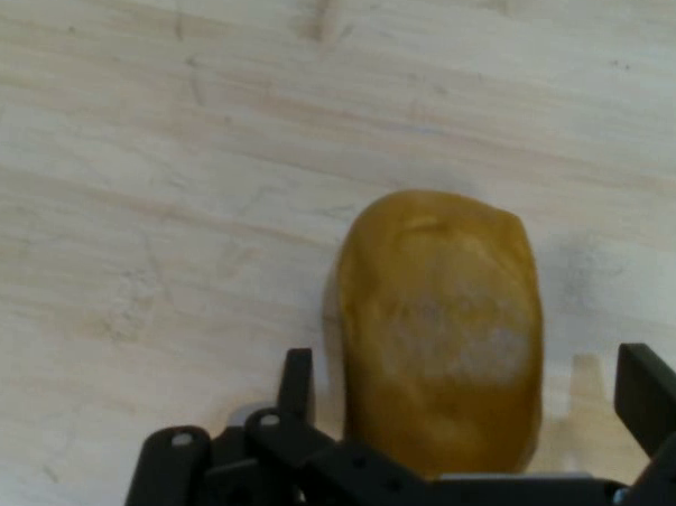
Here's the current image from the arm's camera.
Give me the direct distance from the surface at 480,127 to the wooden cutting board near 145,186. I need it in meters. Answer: about 0.121 meters
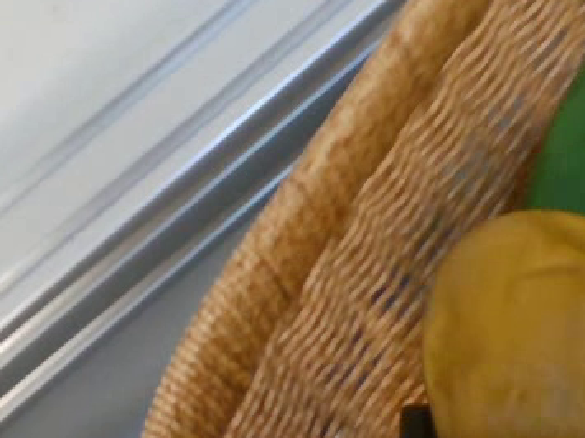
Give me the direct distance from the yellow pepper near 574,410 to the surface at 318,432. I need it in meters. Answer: about 0.139 meters
